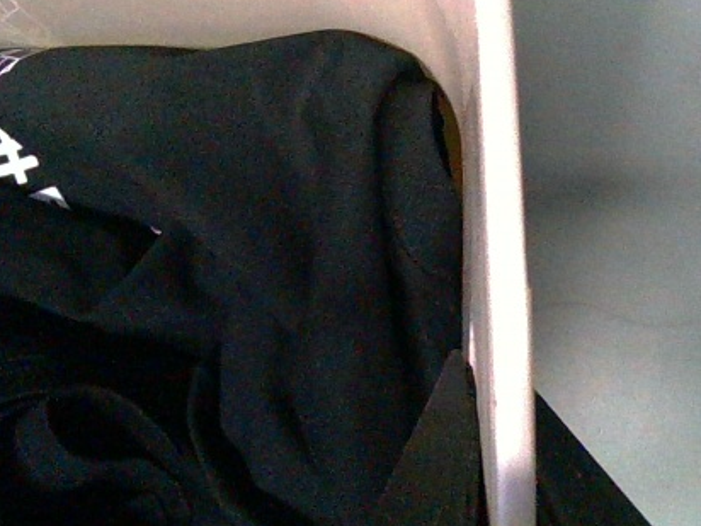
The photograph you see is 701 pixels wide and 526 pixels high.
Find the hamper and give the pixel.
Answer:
(494, 225)

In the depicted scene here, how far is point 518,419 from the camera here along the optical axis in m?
0.069

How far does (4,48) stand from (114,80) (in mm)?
62

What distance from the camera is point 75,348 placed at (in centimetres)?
24.1

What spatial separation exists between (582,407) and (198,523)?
17.5 centimetres

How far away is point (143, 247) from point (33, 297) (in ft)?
0.129

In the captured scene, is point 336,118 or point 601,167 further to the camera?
point 601,167

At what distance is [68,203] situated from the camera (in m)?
0.248

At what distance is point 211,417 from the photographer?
21.9 centimetres

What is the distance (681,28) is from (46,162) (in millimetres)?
269

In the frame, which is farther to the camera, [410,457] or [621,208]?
[621,208]

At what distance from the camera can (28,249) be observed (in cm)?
24.2

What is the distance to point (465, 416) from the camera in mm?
82

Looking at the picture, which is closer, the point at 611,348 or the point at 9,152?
the point at 9,152

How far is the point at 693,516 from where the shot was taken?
29.9 cm

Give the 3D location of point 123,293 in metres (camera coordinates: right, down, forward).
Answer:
(-0.074, 0.010, 0.229)

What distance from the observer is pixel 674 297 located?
29.6 cm

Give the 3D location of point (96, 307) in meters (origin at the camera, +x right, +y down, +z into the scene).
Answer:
(-0.085, 0.015, 0.238)
